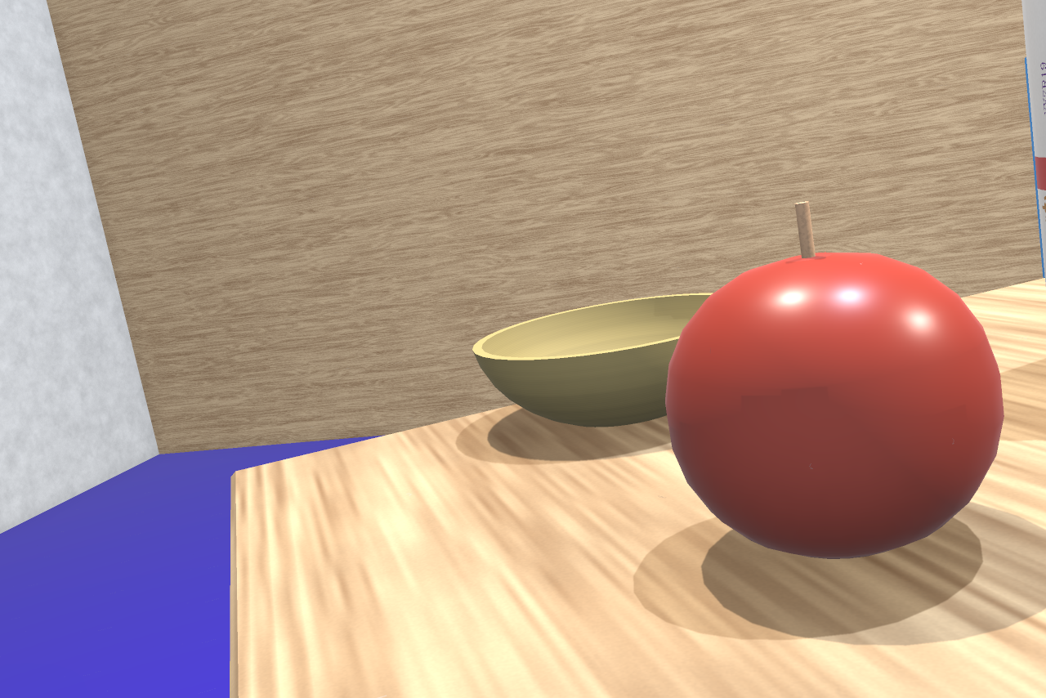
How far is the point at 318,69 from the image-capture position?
371.9cm

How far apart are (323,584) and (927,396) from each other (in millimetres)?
132

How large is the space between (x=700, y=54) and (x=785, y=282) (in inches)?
129.44

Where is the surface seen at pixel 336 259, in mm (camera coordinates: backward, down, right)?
(-3872, -338, -706)

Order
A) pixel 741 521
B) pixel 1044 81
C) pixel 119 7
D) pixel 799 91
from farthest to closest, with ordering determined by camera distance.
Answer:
pixel 119 7
pixel 799 91
pixel 1044 81
pixel 741 521

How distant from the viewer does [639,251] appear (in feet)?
11.474

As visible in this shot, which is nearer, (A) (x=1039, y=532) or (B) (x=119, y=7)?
(A) (x=1039, y=532)

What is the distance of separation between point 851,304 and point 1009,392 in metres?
0.129

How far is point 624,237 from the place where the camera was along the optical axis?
350.2cm

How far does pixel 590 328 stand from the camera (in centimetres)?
36.4

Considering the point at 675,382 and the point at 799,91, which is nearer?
the point at 675,382

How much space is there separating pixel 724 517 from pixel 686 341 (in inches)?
1.31

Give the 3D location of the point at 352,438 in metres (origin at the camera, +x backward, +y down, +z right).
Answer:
(-4.019, 0.351, -0.669)

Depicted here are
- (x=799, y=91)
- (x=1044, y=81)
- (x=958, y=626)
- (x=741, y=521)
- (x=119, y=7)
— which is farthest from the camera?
(x=119, y=7)

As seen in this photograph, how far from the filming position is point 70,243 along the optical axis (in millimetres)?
4003

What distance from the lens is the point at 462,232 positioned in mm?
3686

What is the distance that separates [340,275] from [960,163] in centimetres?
218.3

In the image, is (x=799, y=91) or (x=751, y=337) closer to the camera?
(x=751, y=337)

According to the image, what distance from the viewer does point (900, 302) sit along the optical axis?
0.565ft

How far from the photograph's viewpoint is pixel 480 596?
8.06 inches

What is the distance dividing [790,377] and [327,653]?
9.9 cm

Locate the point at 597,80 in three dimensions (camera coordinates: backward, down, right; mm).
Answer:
(-3411, -894, 249)

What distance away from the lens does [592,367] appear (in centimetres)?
28.3
